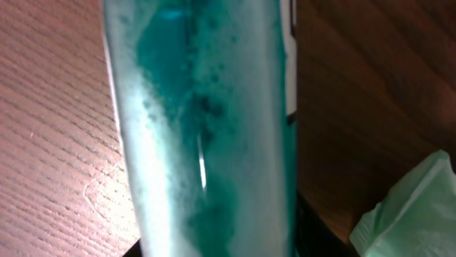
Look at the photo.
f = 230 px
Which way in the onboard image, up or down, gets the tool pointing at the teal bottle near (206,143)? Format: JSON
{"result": "up"}

